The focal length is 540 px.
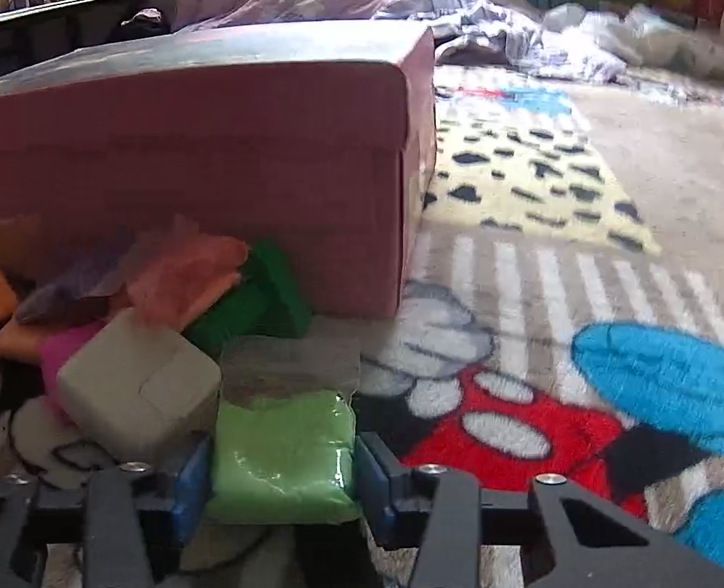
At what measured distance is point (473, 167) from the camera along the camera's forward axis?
407mm

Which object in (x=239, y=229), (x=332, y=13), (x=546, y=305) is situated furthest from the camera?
(x=332, y=13)

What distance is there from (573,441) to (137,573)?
0.16 m

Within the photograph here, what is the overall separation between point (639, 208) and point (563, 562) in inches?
13.96

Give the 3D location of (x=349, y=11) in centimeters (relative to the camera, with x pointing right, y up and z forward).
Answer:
(-0.9, 62.8, 109.2)

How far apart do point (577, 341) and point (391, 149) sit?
0.378 feet

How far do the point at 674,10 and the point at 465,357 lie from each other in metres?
1.80

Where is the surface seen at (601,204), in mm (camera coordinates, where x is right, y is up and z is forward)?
(173, 64, 357)

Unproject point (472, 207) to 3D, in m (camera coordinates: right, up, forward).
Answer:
(0.072, 0.056, 0.343)

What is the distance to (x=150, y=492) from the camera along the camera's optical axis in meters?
0.09

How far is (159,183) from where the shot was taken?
213 mm

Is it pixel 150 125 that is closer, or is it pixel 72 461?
pixel 72 461

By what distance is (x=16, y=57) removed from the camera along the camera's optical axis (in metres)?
1.74

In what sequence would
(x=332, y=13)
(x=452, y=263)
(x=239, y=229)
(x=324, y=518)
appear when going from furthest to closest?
(x=332, y=13) → (x=452, y=263) → (x=239, y=229) → (x=324, y=518)

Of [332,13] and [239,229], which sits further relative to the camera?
[332,13]

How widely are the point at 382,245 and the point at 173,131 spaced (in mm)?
96

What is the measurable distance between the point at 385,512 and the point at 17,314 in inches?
7.48

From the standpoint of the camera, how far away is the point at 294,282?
8.70 inches

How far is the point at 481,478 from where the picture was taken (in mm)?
165

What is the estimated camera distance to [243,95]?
0.19 meters

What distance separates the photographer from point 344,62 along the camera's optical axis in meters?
0.18

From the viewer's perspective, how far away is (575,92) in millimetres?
715

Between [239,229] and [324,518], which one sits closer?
[324,518]
